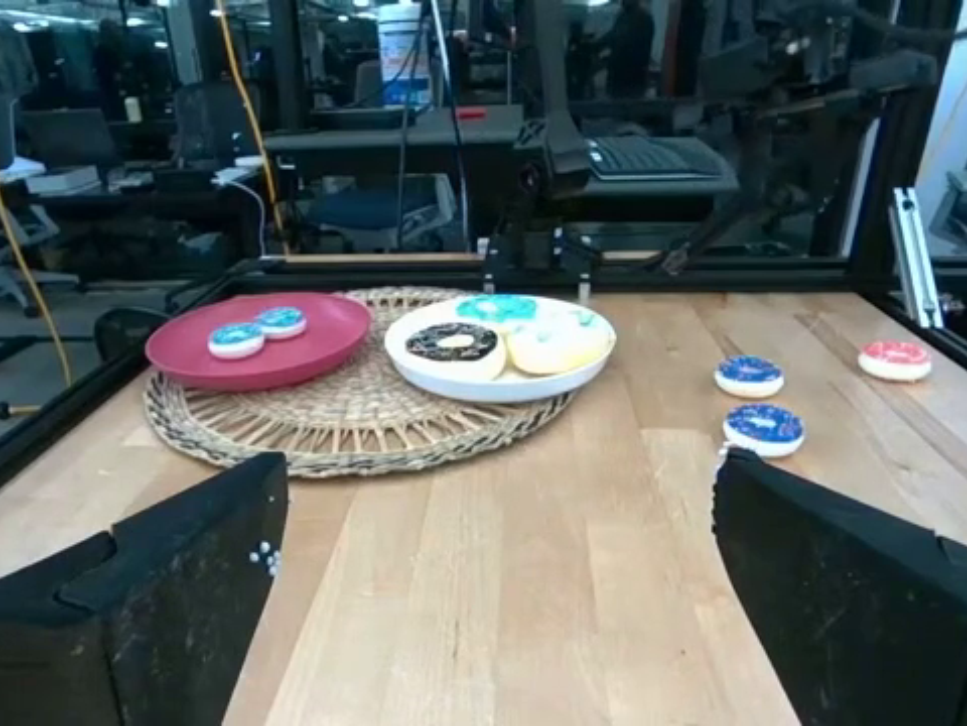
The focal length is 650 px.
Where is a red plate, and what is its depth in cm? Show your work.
Position in the image: (323, 353)
Edge pixels: (148, 341), (365, 341)
Span in pixels = 365 − 148 = 217 px
True span ≈ 19.5 cm
Depth = focal length × true span ÷ span in pixels = 650 × 19.5 ÷ 217 = 58.4 cm
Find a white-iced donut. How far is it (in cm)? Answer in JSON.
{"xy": [555, 345], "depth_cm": 50.5}
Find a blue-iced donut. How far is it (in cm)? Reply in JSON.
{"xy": [498, 313], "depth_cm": 58.2}
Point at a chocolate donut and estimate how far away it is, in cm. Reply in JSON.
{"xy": [450, 345], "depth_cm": 52.8}
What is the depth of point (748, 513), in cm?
9.5
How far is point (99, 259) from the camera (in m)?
3.48
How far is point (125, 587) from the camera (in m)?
0.06
